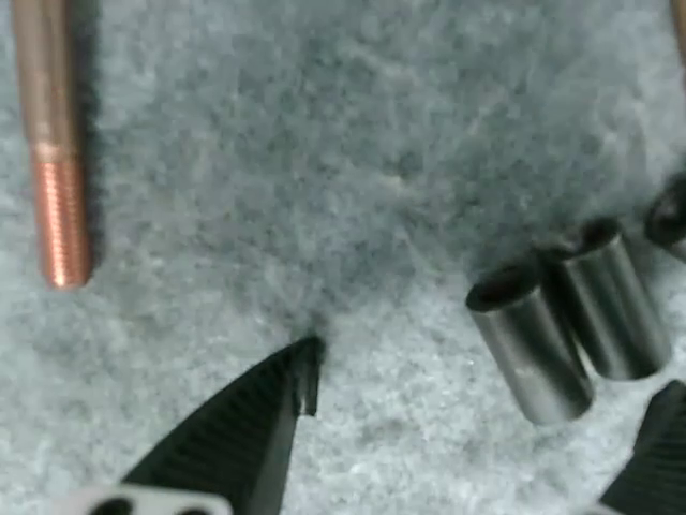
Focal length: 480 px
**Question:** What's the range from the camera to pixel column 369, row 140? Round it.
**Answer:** 0.10 m

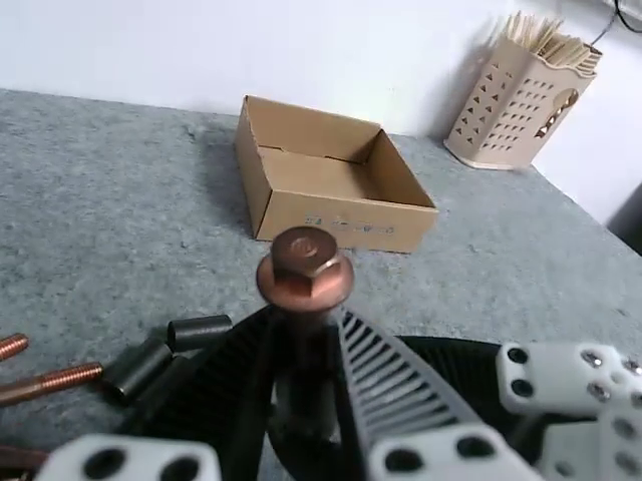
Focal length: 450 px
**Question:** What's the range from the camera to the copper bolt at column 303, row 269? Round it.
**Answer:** 0.10 m

